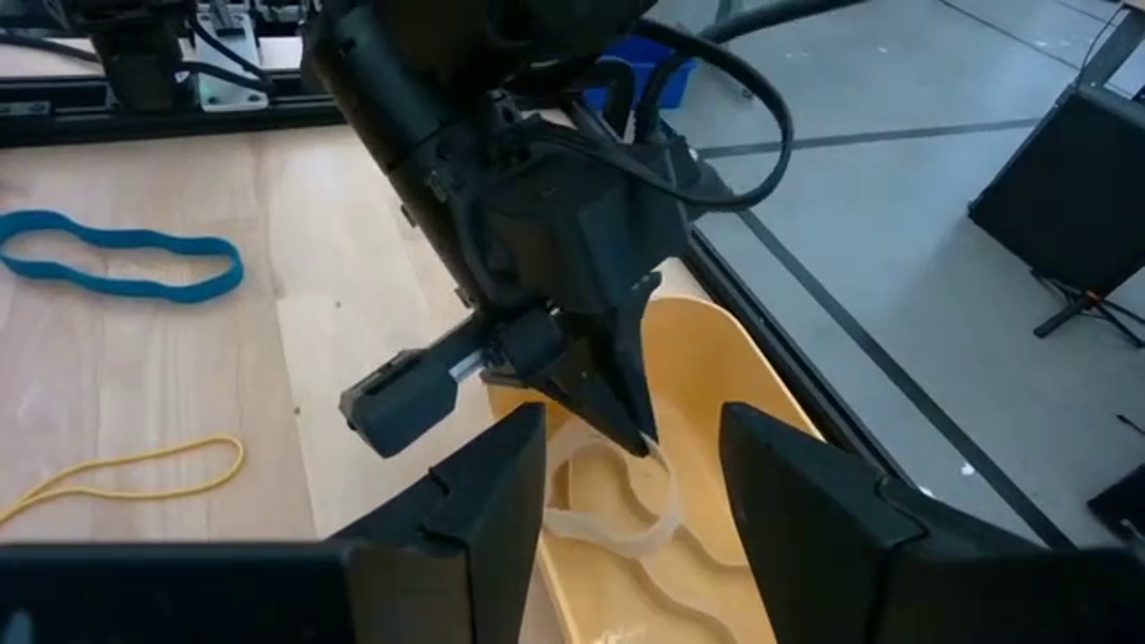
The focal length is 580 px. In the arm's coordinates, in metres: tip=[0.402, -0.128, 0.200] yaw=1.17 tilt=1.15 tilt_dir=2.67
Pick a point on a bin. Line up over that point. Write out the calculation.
Bin: at (716, 349)
Going straight down, the gripper lands: below the image
Gap right in the image ≈ 0.090 m
Gap up in the image ≈ 0.159 m
Image right, in the arm's axes = (cos(yaw), sin(yaw)) = (cos(1.17), sin(1.17)) = (0.390, 0.921)
Image up, in the arm's axes = (-sin(yaw), cos(yaw)) = (-0.921, 0.390)
Move = gap right × image right + gap up × image up = 0.090 × (0.390, 0.921) + 0.159 × (-0.921, 0.390) = (-0.111, 0.145) m
New position = tip + move = (0.402, -0.128) + (-0.111, 0.145) = (0.291, 0.017) m
Distance to move = √((-0.111)² + 0.145²) = 0.183 m
Lined up already (within 0.02 m)? 0.183 ≥ 0.02, so no
